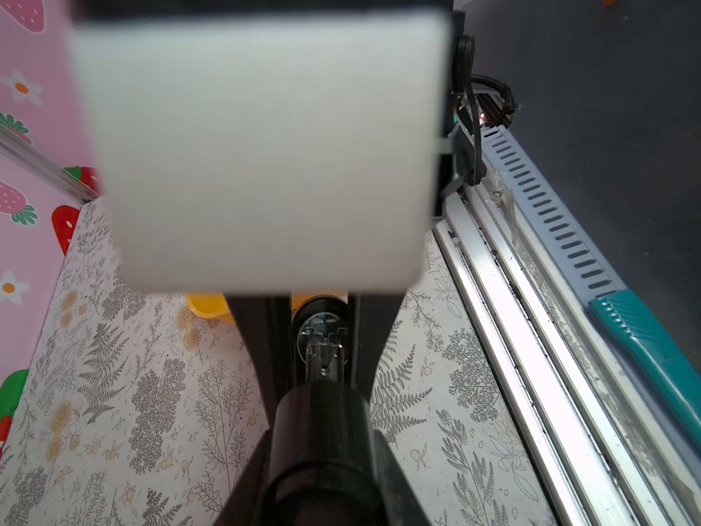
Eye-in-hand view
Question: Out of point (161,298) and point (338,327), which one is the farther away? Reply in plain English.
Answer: Comparing how far point (161,298) and point (338,327) are from the camera, the farther is point (161,298).

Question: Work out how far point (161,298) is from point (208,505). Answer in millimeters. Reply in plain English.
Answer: The estimated distance from point (208,505) to point (161,298) is 291 mm.

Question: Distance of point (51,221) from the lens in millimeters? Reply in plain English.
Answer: Relative to the camera, point (51,221) sits at a depth of 613 mm.

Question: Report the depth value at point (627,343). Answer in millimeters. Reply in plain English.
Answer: Point (627,343) lies at roughly 267 mm from the camera.

